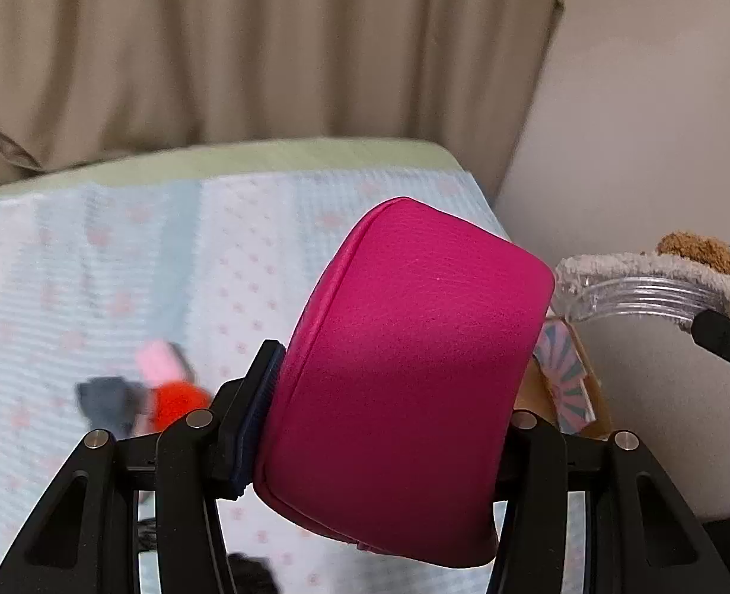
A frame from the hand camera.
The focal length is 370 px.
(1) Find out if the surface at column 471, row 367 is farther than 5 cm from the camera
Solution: Yes.
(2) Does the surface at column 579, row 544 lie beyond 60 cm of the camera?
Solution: No.
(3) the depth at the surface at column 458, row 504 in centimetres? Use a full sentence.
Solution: The depth of the surface at column 458, row 504 is 7.5 cm.
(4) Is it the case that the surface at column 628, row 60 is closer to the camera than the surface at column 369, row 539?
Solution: No.
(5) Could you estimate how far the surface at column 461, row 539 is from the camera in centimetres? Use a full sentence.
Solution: From the lens, the surface at column 461, row 539 is about 7.4 cm away.
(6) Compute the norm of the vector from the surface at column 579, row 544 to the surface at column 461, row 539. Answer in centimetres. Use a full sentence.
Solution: The distance separating the surface at column 579, row 544 and the surface at column 461, row 539 is roughly 40.5 cm.
